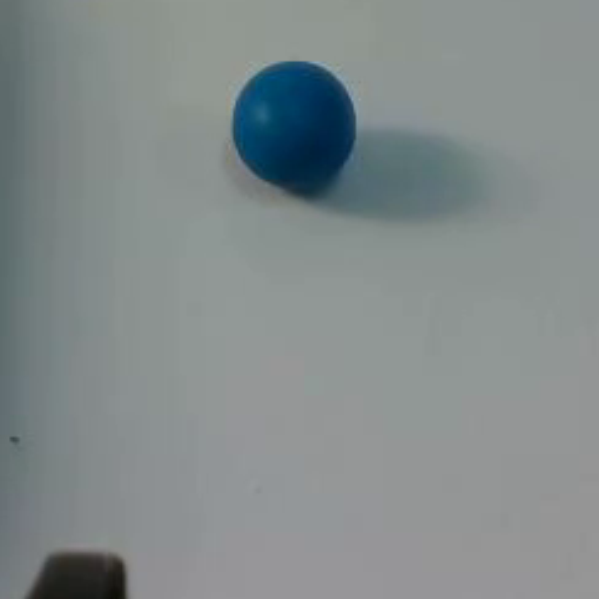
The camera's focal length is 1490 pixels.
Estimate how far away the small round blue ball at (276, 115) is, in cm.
50.4
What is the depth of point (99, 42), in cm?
57.3
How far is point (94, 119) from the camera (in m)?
0.55
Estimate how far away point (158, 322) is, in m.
0.48
